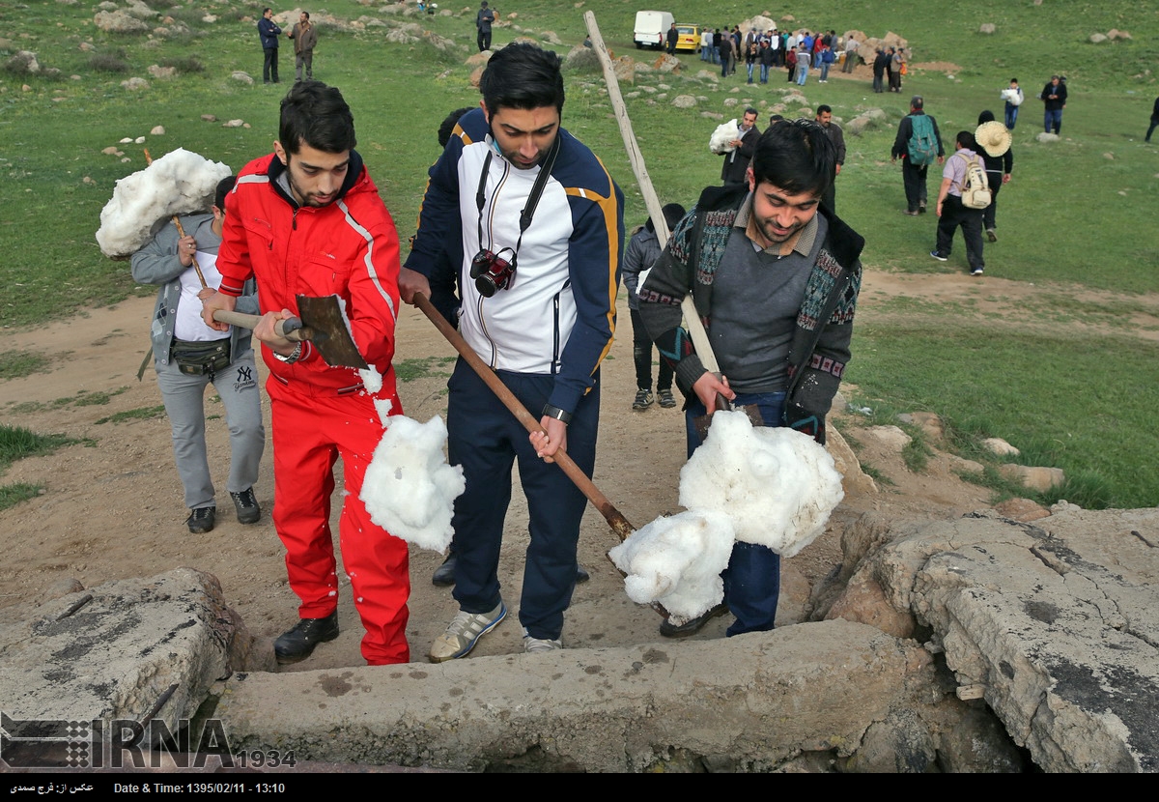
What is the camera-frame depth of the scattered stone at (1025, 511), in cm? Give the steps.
Edges: (995, 505), (1050, 515)
True size parallel to the image plane: about 28.6 cm
Size in pixels = sqrt((1050 - 995)^2 + (515 - 505)^2) = 56 px
Focal length: about 910 px
Depth = focal length * true size / size in pixels = 910 * 28.6 / 56 = 464.8 cm
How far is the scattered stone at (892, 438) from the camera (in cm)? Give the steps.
Edges: (868, 427), (902, 450)
True size parallel to the image plane: about 29.3 cm
Size in pixels = sqrt((902 - 868)^2 + (450 - 427)^2) = 41 px
Depth = focal length * true size / size in pixels = 910 * 29.3 / 41 = 650.3 cm
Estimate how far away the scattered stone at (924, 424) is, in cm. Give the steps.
Edges: (898, 414), (940, 441)
True size parallel to the image plane: about 37.0 cm
Size in pixels = sqrt((940 - 898)^2 + (441 - 414)^2) = 50 px
Depth = focal length * true size / size in pixels = 910 * 37.0 / 50 = 673.4 cm
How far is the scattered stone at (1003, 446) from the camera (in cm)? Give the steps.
Edges: (983, 439), (1017, 455)
True size parallel to the image plane: about 26.9 cm
Size in pixels = sqrt((1017 - 983)^2 + (455 - 439)^2) = 38 px
Depth = focal length * true size / size in pixels = 910 * 26.9 / 38 = 644.2 cm
